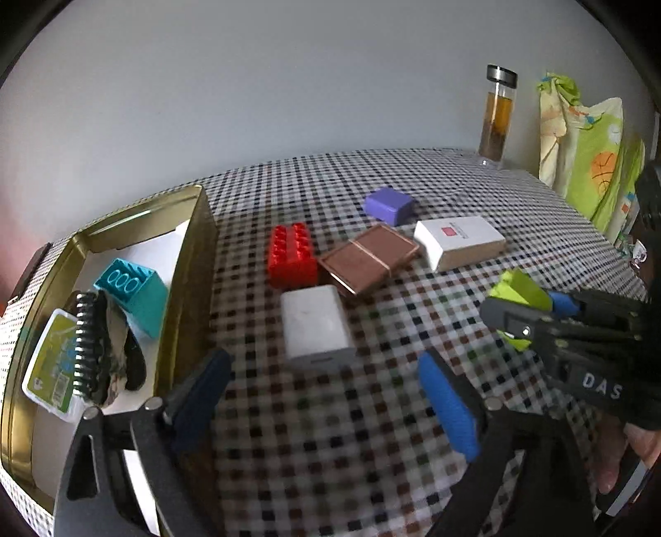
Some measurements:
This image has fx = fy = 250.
1. Does dragging the gold tray seen at column 143, row 220 rightward take it away from the middle of the image? Return JSON.
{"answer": "no"}
2. If the gold tray seen at column 143, row 220 were dragged vertically to the bottom of the photo, would the bottom-right quarter contain it? Return JSON.
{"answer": "no"}
